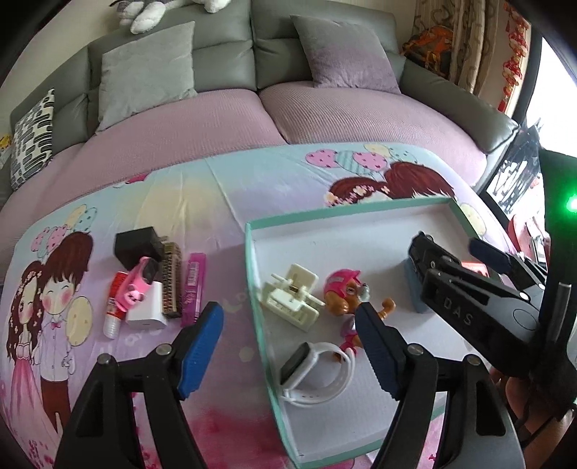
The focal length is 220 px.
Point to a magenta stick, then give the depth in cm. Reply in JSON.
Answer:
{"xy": [193, 289], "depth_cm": 20.6}

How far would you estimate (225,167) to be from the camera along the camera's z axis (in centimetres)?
32.6

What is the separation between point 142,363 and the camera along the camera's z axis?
67mm

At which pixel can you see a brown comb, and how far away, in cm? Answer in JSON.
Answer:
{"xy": [171, 285], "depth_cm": 19.8}

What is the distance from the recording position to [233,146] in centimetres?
39.8

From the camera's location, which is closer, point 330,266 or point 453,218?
point 330,266

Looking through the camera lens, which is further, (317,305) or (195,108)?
(195,108)

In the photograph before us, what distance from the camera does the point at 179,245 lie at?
0.24 metres

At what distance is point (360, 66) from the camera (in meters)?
0.60

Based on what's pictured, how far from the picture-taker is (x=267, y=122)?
1.603ft

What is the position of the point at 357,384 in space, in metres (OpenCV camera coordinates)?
(0.062, 0.120, 0.163)

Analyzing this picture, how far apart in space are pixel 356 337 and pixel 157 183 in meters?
0.36

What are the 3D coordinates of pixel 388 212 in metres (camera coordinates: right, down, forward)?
(0.128, -0.046, 0.256)

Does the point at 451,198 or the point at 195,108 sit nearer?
the point at 451,198

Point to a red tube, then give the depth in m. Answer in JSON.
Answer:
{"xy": [113, 308], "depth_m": 0.178}

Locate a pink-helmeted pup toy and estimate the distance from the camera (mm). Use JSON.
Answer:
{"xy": [346, 292], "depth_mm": 178}

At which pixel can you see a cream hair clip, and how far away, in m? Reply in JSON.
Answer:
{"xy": [292, 296], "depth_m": 0.165}

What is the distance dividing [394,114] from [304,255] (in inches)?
22.62

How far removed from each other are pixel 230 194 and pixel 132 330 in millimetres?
211

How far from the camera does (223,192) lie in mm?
291

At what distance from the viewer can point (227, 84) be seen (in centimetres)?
67.7

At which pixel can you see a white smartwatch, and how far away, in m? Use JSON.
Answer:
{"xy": [314, 375], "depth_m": 0.168}

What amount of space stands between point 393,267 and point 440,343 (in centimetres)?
10.4
